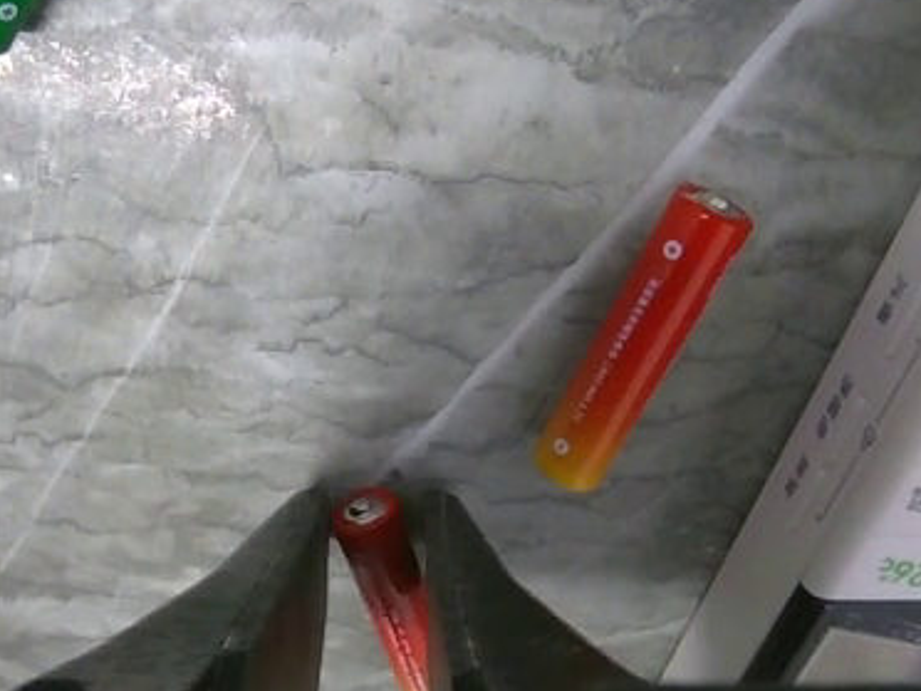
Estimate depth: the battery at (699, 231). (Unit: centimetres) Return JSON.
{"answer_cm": 11.4}

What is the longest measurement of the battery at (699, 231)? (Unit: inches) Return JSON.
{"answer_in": 1.7}

